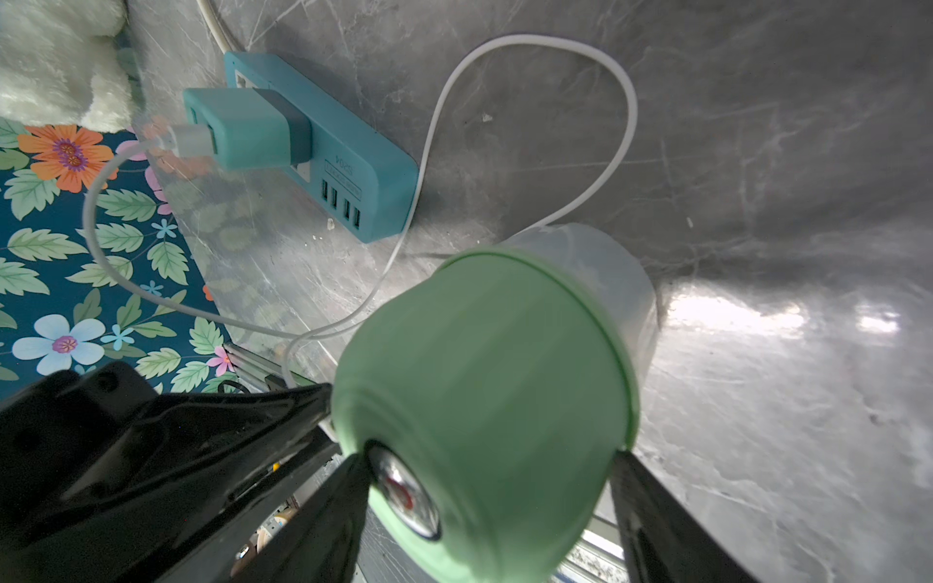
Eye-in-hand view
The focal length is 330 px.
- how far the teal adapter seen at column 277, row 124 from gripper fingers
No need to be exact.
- 19 cm
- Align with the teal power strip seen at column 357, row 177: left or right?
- Left
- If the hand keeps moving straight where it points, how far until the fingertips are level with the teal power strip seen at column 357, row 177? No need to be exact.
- 12 cm
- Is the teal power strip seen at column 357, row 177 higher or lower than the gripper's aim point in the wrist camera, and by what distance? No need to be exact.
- 6 cm up
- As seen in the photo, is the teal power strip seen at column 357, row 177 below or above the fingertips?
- Above
